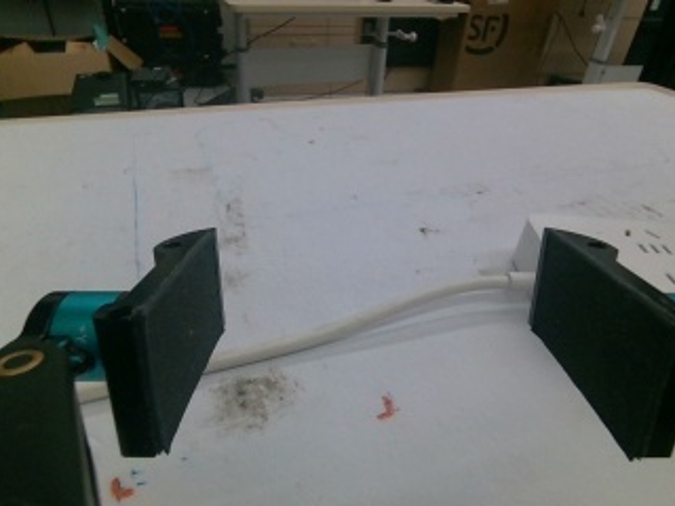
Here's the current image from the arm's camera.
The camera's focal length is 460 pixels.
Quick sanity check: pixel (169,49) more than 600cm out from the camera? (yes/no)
no
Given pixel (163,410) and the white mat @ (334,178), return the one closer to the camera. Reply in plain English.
Pixel (163,410) is closest.
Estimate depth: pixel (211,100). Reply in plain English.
Approximately 242.5cm.
